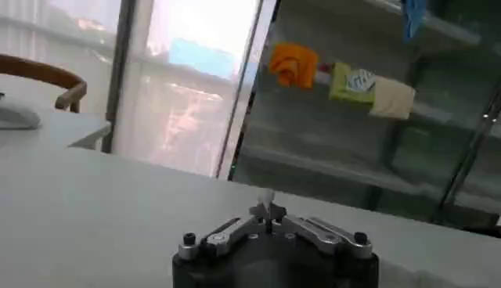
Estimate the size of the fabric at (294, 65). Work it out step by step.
Actual size ≈ 17.9 cm
Opposite edges: (271, 60), (315, 71)
Size in pixels = sqrt((315 - 271)^2 + (71 - 60)^2) = 45 px
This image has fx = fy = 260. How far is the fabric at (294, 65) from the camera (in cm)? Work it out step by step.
Distance = focal length * actual size / size in pixels = 260 * 17.9 / 45 = 103.4 cm
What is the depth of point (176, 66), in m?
1.514
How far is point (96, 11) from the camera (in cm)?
141.5
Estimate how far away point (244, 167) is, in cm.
144.9
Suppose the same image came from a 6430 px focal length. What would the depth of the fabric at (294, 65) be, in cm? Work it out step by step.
Distance = focal length * actual size / size in pixels = 6430 * 17.9 / 45 = 2557.7 cm
